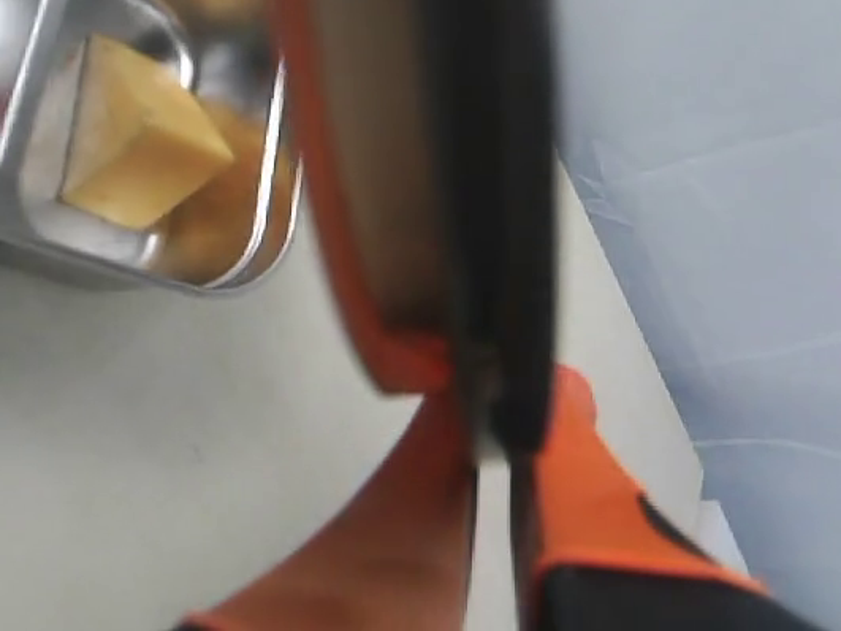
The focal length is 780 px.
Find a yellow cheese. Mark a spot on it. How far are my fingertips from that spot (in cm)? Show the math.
Where the fingertips would meet: at (500, 454), depth ≈ 12.0 cm
Yellow cheese: at (146, 148), depth ≈ 26.2 cm
Ahead = object depth - fingertip depth = 26.2 - 12.0 = 14.2 cm
Right of the fingertips ≈ -11.9 cm
Down from the fingertips ≈ -6.6 cm
Total distance = √(ahead² + right² + down²) = √(14.2² + (-11.9)² + (-6.6)²) = 19.7 cm
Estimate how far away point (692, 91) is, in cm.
63.2
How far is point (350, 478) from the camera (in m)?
0.368
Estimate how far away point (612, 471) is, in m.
0.088
